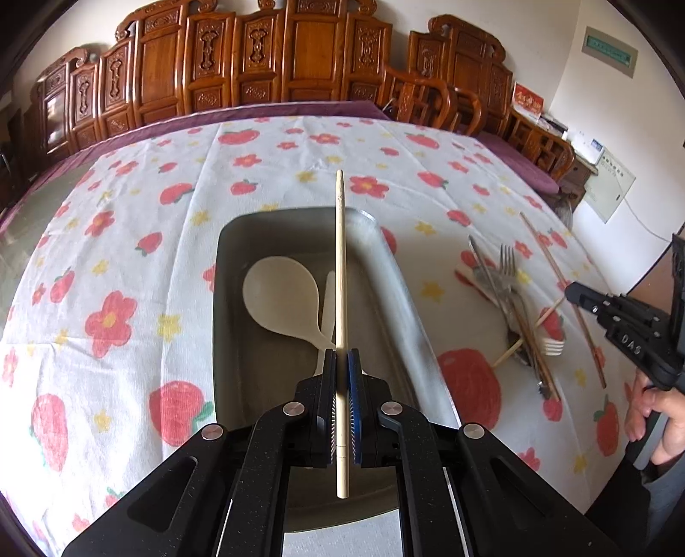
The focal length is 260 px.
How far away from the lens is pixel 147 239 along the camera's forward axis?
0.763 feet

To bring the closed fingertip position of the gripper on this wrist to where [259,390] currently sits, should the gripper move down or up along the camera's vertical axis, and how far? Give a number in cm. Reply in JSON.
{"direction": "down", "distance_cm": 3.3}

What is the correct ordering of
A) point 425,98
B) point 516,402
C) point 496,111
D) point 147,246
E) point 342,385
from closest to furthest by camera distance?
point 342,385, point 516,402, point 147,246, point 425,98, point 496,111

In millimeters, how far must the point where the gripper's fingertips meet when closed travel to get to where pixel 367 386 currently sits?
44

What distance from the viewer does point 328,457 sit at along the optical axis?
0.202ft

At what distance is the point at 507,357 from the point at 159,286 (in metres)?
0.333

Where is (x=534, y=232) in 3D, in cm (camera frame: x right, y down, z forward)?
(32.7, -10.0, 35.1)

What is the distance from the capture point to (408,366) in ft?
0.574

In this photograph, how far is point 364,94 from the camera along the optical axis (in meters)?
0.964

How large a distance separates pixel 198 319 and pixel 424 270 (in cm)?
21.5

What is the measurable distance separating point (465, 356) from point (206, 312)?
221 millimetres

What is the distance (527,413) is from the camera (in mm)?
175

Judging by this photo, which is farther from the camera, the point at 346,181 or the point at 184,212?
the point at 346,181

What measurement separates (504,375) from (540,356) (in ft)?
0.150

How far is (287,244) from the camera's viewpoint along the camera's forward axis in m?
0.219

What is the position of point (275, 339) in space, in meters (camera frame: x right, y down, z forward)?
(-0.050, 0.036, 0.191)

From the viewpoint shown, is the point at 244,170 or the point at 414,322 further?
the point at 244,170

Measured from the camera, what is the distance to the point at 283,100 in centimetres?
91.0

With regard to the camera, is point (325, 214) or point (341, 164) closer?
point (325, 214)

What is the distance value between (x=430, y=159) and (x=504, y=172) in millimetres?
224

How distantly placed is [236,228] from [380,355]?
0.147 meters

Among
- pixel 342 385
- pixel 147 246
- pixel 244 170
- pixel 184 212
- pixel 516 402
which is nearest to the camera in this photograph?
pixel 342 385

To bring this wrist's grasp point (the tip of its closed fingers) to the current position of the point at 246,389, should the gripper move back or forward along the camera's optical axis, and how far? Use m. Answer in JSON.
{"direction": "forward", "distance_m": 0.034}

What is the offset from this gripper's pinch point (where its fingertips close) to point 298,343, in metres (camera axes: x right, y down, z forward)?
(-0.032, 0.004, 0.061)

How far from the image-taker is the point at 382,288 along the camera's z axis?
206mm

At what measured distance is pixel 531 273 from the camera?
28.6 centimetres

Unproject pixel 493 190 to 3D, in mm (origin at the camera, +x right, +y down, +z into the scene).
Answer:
(281, -188, 406)
